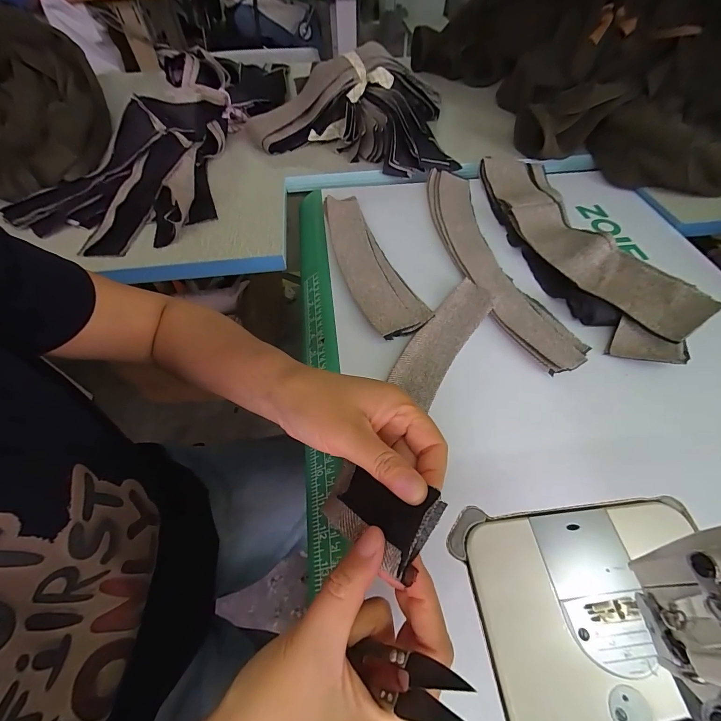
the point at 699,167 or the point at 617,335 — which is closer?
the point at 617,335

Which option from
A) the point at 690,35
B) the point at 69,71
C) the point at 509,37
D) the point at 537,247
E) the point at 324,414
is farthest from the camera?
the point at 509,37

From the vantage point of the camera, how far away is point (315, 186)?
57.4 centimetres

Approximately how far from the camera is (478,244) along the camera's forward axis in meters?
0.46

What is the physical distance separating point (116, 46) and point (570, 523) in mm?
2885

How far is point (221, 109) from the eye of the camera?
0.63 meters

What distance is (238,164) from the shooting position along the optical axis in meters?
0.62

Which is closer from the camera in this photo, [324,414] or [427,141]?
[324,414]

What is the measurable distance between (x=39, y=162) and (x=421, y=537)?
737mm

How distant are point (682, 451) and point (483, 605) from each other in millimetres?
228

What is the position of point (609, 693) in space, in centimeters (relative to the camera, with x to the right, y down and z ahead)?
(15.3, 20.5, 21.4)

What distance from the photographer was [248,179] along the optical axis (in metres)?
0.59

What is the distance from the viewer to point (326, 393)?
228 mm

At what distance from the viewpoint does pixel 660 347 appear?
13.64 inches

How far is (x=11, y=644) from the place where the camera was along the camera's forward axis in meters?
0.20

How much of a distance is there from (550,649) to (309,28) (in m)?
2.95

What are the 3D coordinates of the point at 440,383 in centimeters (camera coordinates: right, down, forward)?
(7.9, 2.2, 34.4)

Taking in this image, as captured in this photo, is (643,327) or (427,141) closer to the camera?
(643,327)

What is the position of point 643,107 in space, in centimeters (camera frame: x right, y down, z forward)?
(43.1, -38.7, 53.1)

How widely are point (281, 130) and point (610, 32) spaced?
1.813ft

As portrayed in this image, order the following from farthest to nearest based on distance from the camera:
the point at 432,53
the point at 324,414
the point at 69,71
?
the point at 432,53, the point at 69,71, the point at 324,414

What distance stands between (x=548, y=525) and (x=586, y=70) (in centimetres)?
74.8

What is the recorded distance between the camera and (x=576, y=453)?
307 millimetres
